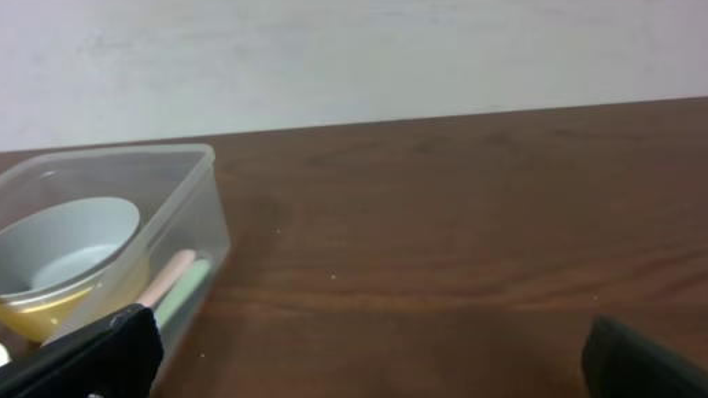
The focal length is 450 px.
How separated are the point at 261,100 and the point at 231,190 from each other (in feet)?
0.492

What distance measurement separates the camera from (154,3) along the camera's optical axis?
54.2cm

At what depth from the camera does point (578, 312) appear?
0.988 ft

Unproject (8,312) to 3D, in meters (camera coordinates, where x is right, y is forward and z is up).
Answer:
(-0.226, 0.298, -0.074)

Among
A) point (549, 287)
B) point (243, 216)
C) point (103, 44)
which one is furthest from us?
point (103, 44)

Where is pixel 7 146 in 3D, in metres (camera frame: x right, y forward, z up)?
(-0.541, 0.700, 0.083)

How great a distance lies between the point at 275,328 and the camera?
325mm

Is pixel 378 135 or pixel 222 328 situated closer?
pixel 222 328

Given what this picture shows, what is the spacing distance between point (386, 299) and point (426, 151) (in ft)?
0.787

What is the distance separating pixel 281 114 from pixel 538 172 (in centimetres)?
33.4

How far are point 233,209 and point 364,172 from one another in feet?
0.482

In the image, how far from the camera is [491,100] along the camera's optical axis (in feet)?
1.830

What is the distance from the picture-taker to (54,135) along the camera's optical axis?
675mm

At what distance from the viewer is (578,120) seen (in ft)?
1.781

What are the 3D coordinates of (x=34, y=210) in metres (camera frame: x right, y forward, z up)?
(-0.267, 0.377, -0.010)

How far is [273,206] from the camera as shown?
0.466 metres

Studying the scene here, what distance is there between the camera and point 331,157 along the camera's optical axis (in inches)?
21.49

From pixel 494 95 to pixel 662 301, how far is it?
0.324 meters

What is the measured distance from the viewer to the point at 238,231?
1.429 ft

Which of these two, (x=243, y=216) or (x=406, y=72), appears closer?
(x=243, y=216)

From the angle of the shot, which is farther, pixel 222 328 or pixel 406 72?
pixel 406 72

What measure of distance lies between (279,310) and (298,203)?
14.9cm

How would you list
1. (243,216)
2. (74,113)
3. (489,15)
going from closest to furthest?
(243,216) < (489,15) < (74,113)
